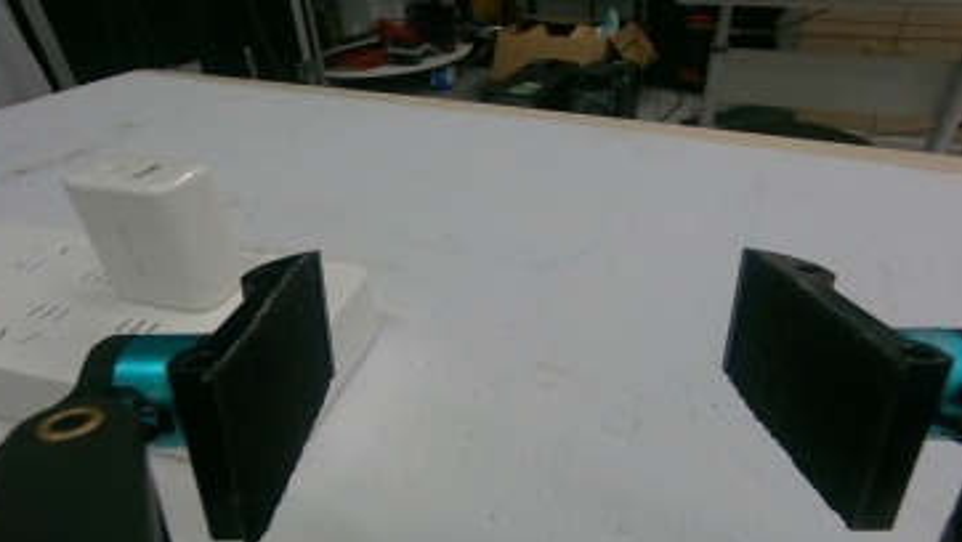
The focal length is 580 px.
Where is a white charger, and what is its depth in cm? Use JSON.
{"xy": [144, 200], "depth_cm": 18.8}
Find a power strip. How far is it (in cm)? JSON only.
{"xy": [19, 301], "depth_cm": 22.6}
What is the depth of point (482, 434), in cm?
20.0
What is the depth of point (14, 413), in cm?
20.5
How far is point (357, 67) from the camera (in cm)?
265.7
